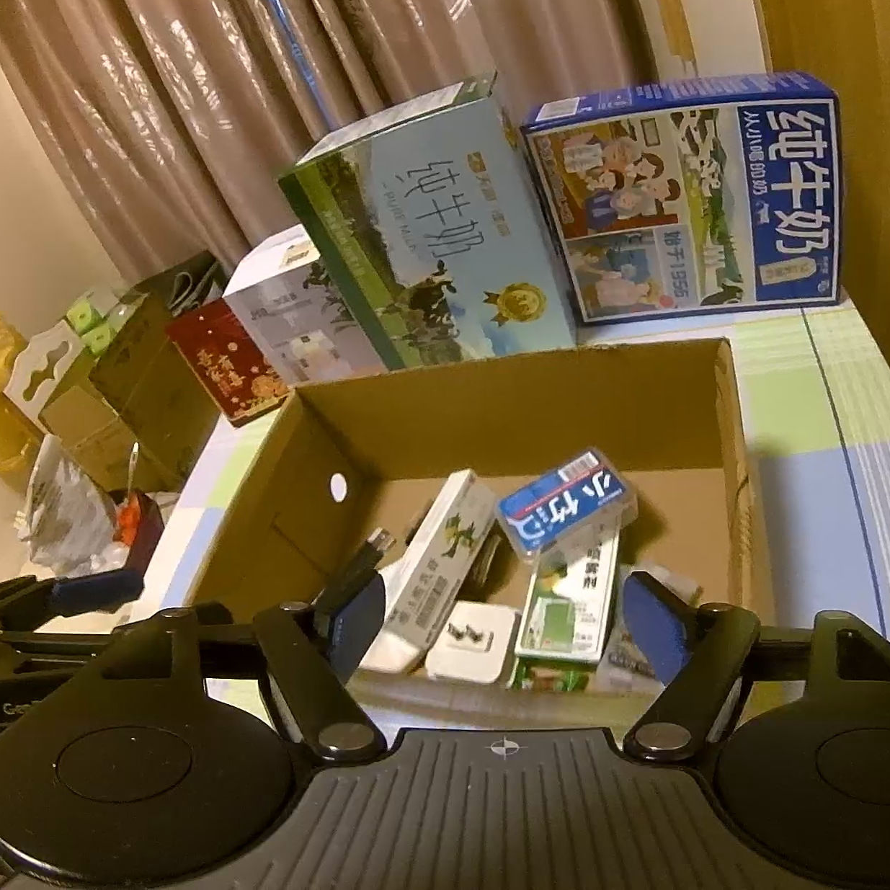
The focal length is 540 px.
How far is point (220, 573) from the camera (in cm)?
32.7
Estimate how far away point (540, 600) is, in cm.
33.5
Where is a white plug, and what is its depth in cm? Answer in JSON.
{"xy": [470, 638], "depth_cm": 33.5}
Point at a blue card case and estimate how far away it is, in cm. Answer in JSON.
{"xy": [563, 509], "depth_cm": 33.9}
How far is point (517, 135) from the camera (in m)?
0.385
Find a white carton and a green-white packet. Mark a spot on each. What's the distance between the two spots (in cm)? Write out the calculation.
White carton: pixel (441, 559), depth ≈ 35.4 cm
Green-white packet: pixel (571, 602), depth ≈ 32.9 cm
Gap across the image ≈ 8.7 cm
Depth gap = 35.4 - 32.9 = 2.5 cm
Total distance = √(gap across the image² + depth gap²) = √(8.7² + 2.5²) = 9.1 cm
